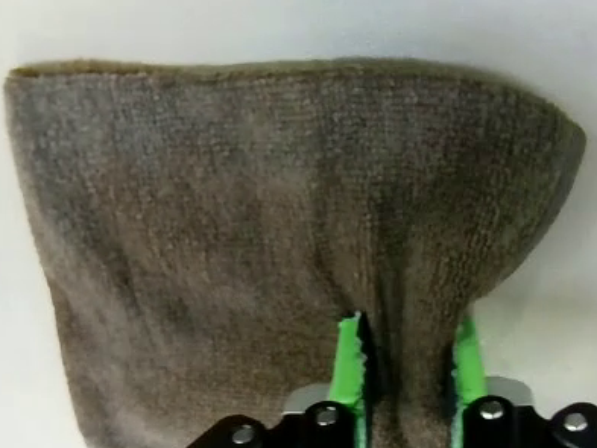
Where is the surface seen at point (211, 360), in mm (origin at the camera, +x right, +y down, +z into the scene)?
(-27, 43, 167)

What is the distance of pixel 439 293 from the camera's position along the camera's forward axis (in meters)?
0.14

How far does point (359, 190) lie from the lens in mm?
136

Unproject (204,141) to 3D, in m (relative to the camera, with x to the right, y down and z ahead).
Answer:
(-0.025, -0.021, 0.142)

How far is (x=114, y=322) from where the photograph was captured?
17.0 cm

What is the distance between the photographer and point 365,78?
4.95 inches

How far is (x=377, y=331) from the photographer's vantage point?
0.488 feet

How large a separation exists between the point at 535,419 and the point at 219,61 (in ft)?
0.36

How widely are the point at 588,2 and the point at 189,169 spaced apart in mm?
110

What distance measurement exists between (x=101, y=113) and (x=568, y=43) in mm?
123

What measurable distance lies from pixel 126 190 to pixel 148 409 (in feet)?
0.26

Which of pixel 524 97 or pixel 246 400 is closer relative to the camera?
pixel 524 97

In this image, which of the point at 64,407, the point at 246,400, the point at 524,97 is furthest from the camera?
the point at 64,407

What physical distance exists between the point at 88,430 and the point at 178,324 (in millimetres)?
75

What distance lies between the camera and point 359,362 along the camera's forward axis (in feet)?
0.41

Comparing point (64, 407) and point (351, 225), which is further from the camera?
point (64, 407)

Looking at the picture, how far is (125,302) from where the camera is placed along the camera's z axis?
0.545 ft

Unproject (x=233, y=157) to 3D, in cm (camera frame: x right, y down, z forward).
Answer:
(-1.7, -1.7, 14.1)

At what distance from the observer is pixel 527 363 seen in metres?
0.15

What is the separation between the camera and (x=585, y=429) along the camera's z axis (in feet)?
0.28

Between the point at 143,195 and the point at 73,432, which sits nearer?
the point at 143,195

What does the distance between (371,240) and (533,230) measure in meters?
0.04

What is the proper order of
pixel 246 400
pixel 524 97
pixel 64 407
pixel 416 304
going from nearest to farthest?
pixel 524 97 < pixel 416 304 < pixel 246 400 < pixel 64 407
